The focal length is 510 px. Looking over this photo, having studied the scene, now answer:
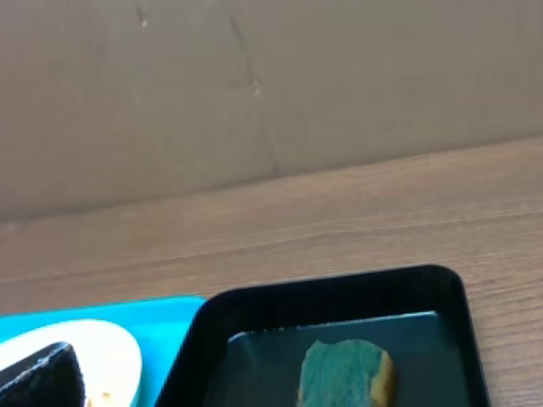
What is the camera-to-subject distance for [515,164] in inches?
20.59

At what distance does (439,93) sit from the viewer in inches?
22.44

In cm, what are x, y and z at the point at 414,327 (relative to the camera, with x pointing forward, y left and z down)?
(34.8, -9.9, 8.6)

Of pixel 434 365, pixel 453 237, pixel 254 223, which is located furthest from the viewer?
pixel 254 223

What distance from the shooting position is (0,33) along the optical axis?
2.082ft

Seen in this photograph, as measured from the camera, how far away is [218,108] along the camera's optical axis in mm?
630

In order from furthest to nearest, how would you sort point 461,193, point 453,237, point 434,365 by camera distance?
1. point 461,193
2. point 453,237
3. point 434,365

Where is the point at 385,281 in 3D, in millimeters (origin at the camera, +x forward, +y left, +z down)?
(354, -80, 55)

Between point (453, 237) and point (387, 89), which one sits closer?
point (453, 237)

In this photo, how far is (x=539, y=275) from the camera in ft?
1.21

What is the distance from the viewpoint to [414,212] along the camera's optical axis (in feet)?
1.62

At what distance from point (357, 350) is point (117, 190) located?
498 millimetres

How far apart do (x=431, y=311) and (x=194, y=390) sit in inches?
6.63

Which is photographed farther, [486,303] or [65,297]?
[65,297]

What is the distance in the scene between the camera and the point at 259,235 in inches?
21.19

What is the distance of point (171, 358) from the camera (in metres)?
0.40

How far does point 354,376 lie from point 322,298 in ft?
0.27

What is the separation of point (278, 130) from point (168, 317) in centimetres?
28.2

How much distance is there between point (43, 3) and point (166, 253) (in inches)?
12.65

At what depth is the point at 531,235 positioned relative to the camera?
41.0 cm

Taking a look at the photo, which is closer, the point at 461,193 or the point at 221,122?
the point at 461,193

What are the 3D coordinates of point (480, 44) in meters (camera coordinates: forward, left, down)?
(0.534, -0.229, -0.174)

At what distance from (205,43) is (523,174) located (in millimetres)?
378
